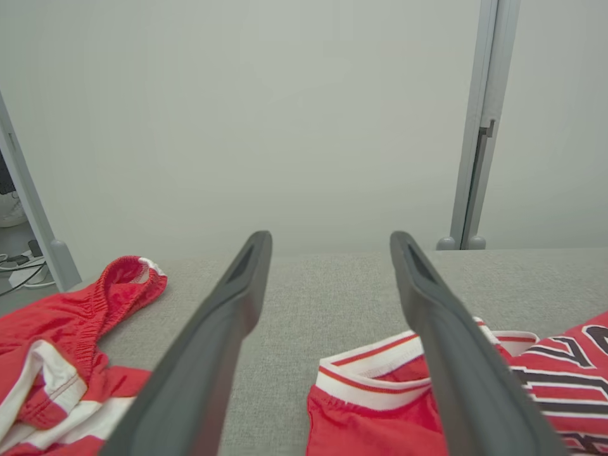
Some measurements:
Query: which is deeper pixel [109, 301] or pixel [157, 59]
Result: Pixel [157, 59]
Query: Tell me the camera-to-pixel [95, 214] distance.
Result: 784 millimetres
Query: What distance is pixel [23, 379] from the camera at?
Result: 219 millimetres
